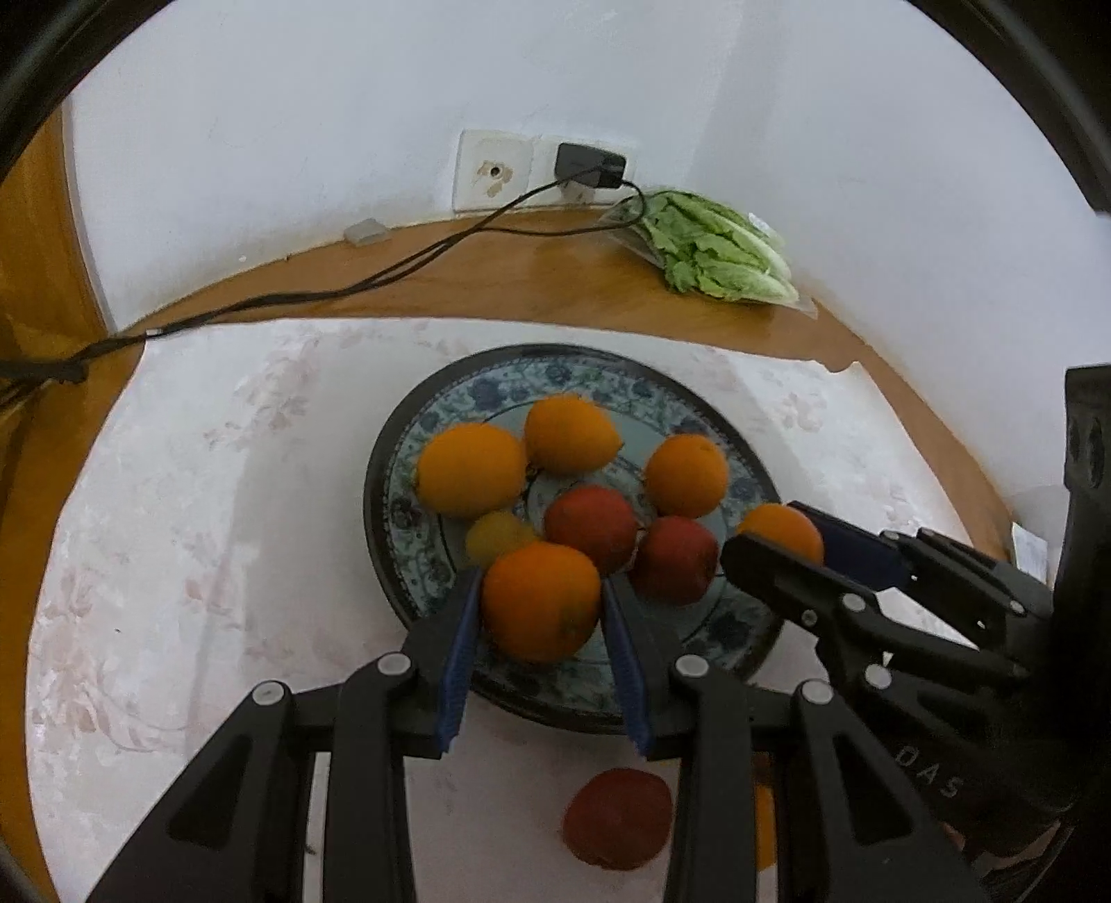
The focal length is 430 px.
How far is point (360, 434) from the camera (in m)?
0.174
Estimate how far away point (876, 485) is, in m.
0.231
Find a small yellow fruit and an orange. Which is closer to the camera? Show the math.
Small yellow fruit: at (496, 535), depth ≈ 13.1 cm
Orange: at (540, 600), depth ≈ 10.5 cm
Compare the depths: 10.5 < 13.1
Answer: orange
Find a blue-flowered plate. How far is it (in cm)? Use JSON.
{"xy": [555, 362], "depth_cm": 20.8}
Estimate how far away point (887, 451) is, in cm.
25.9
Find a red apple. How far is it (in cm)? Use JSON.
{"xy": [617, 819], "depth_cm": 8.2}
